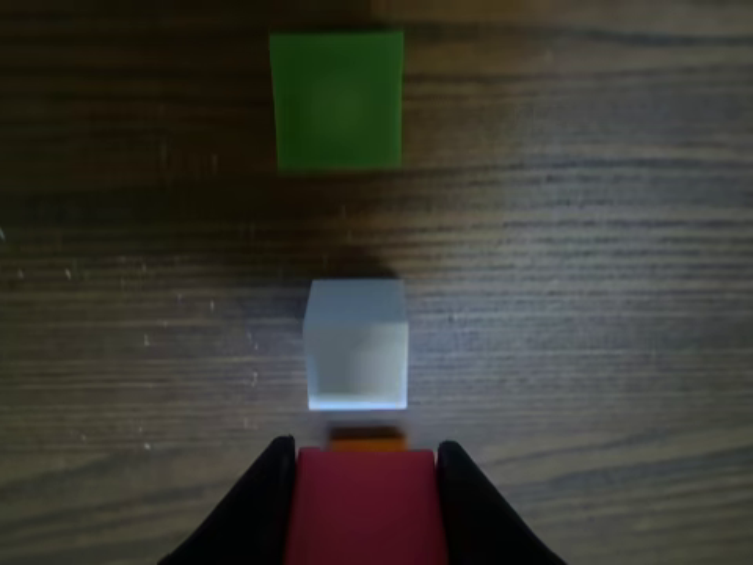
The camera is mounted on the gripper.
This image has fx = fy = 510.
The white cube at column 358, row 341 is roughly 25 millimetres across.
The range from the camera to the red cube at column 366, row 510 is 77 millimetres.
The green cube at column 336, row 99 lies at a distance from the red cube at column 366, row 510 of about 76 millimetres.
